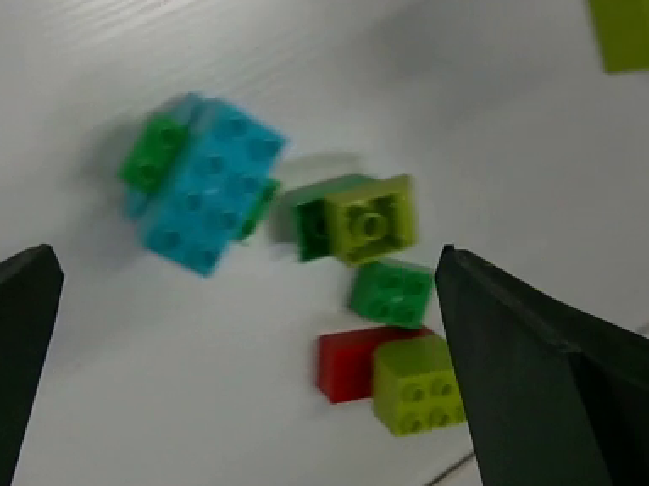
The small green brick seen at (392, 290) width?
A) 6.0 cm
B) 4.1 cm
C) 8.8 cm
B) 4.1 cm

